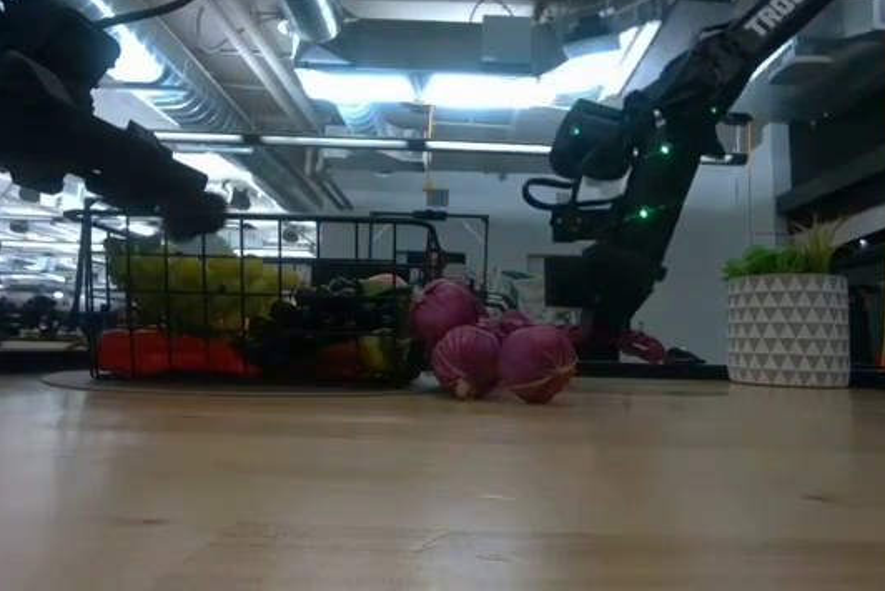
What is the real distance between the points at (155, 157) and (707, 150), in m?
0.421
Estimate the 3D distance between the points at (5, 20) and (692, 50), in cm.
49.4
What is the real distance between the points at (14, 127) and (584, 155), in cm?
41.7
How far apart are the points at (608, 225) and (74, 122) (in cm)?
40.0
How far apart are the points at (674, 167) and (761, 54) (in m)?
0.126
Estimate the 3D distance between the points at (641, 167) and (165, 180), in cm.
38.1
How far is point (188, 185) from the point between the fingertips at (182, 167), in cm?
2.5
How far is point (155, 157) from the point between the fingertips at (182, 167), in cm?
2.6
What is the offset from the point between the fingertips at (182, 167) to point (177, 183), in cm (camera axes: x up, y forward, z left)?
-0.5, 2.4, 1.6
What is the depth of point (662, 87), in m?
0.472
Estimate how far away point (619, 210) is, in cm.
50.8
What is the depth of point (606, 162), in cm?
50.6
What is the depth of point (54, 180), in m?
0.352
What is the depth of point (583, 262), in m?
0.450
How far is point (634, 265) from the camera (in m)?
0.434
